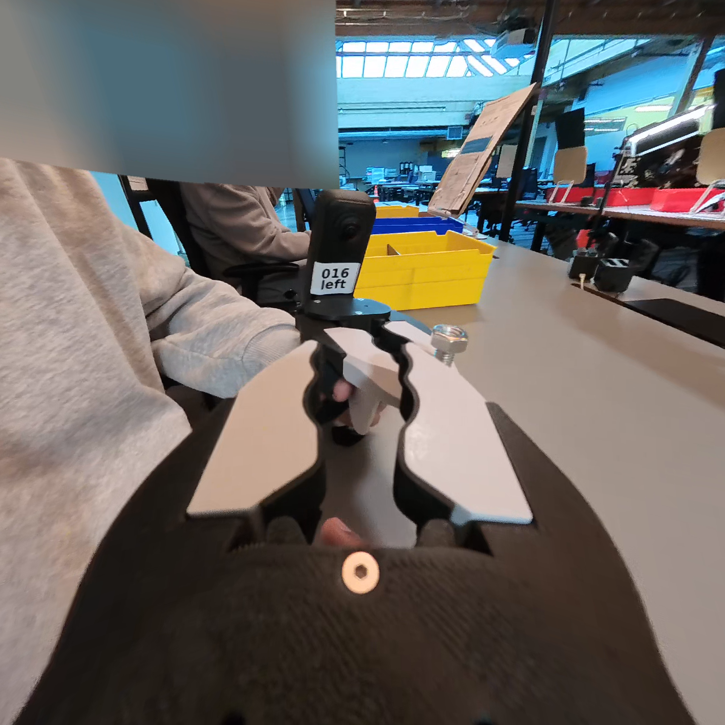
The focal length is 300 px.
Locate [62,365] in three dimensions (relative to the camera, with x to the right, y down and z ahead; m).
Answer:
(-0.193, 0.002, 0.196)

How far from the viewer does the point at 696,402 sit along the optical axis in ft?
1.04

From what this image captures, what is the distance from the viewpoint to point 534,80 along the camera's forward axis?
1.28 metres

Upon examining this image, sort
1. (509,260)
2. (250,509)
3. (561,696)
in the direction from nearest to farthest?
1. (561,696)
2. (250,509)
3. (509,260)

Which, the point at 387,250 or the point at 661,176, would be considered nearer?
the point at 387,250

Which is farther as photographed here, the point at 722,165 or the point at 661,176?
the point at 661,176

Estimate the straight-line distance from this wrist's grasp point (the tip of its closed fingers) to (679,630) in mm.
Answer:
226

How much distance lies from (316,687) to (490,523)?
41mm

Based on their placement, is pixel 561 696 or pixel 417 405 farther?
pixel 417 405

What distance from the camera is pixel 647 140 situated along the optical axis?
1.64 meters

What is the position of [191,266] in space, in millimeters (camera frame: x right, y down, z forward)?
(-568, -320, 1010)

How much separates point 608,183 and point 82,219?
2467mm

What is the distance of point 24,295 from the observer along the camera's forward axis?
0.618 feet

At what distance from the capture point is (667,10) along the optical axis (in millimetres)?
4675

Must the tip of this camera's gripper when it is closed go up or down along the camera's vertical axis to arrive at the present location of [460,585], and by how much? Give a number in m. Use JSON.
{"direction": "down", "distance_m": 0.043}

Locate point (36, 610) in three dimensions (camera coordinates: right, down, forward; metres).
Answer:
(-0.155, 0.118, 0.144)

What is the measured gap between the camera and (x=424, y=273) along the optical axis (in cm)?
51.8

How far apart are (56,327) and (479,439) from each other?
0.26 meters

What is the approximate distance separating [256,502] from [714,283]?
245.8 cm

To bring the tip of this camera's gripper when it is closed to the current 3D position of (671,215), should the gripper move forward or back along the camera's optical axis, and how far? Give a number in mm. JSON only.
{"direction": "forward", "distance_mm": 1435}

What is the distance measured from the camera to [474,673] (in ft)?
0.13

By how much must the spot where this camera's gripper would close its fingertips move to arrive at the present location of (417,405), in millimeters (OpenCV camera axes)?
(17, 20, -52)

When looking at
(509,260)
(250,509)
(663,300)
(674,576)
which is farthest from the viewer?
(509,260)

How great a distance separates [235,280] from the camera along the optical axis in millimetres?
1062

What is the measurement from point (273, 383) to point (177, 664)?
2.70 inches

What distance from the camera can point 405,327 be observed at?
0.22m

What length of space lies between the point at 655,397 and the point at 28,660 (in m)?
0.51
